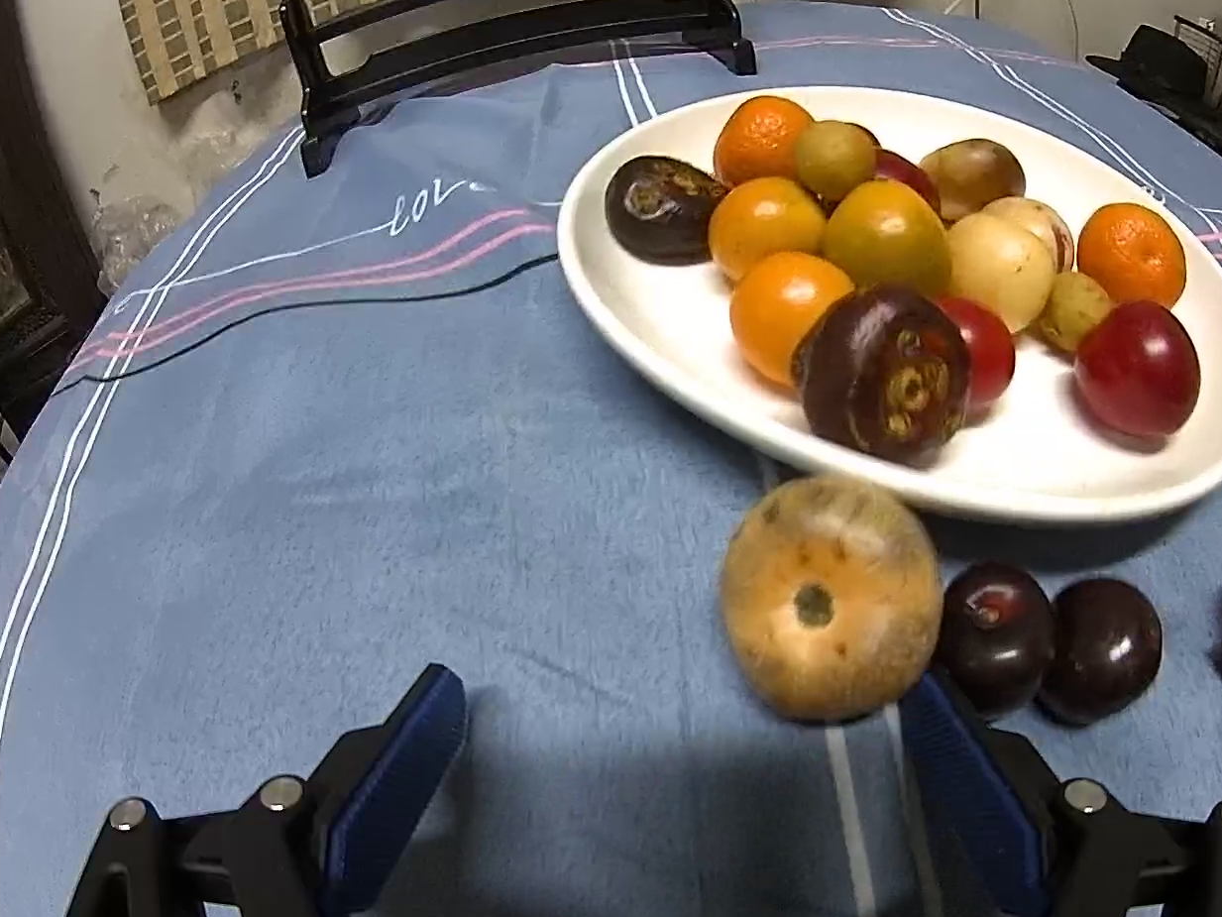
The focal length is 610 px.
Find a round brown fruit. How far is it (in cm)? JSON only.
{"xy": [828, 573], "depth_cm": 10.4}
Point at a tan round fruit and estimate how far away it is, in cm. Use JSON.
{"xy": [1004, 269], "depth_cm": 14.9}
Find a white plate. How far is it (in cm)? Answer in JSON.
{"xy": [1026, 466], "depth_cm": 14.5}
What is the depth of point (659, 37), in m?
0.468
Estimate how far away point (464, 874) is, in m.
0.102
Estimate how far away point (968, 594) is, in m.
0.109
